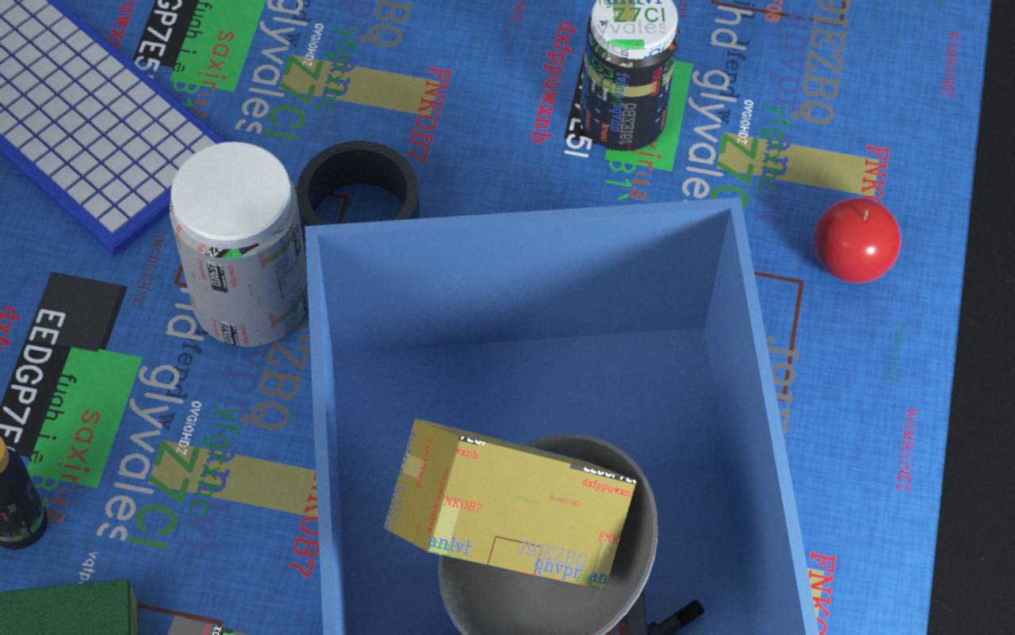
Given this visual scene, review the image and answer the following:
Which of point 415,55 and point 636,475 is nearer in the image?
point 636,475

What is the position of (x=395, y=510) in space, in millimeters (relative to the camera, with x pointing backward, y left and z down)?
(-1192, 70, 121)

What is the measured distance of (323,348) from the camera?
1.260 meters

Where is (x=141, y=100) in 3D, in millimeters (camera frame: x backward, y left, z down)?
(-1538, 295, -175)

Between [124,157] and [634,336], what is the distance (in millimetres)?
427

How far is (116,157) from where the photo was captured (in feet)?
4.953

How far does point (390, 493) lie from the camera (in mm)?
1385

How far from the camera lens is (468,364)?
143.9 centimetres

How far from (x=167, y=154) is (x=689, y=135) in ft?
1.375

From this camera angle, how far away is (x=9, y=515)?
4.308 feet

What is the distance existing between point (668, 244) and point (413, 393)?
0.746 ft

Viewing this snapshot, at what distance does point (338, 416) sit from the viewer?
1416 mm

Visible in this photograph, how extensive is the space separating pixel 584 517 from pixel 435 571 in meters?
0.196

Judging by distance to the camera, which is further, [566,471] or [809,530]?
[809,530]

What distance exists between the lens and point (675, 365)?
1.442 metres

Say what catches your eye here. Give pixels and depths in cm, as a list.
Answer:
- jar (240, 243): 132.1 cm

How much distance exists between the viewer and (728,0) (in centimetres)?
162.1

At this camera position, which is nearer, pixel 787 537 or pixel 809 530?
pixel 787 537
